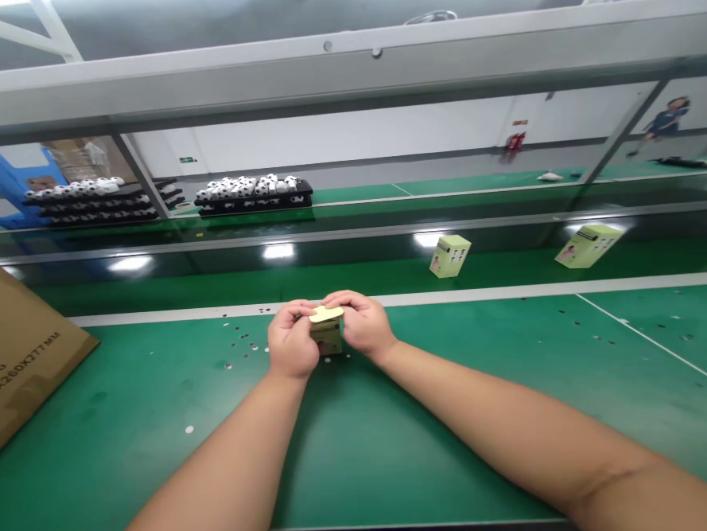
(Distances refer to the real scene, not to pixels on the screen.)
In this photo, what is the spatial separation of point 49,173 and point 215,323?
1528 mm

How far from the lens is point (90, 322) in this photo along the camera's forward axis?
1.484 feet

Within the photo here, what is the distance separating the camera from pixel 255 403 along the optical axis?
275mm

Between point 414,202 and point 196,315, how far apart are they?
1.183 meters

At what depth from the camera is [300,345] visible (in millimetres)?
304

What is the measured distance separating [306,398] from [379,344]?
0.518 feet

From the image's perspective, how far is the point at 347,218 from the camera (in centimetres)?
126.8

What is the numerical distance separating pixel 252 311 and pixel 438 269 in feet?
1.466

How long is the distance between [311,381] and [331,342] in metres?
0.083

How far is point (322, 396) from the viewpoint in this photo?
0.354m

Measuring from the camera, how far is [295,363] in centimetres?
29.6

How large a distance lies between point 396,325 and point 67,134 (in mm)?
1255

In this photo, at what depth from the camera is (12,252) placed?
95.4 cm

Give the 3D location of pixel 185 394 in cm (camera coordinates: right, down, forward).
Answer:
(-26.1, 26.6, 34.3)

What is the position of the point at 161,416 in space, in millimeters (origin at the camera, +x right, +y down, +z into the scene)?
(-276, 291, 313)

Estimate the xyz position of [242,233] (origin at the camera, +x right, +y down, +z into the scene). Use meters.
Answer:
(-0.584, -0.226, 1.211)

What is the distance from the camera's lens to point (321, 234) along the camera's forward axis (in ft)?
3.290

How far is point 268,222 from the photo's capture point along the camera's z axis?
47.05 inches
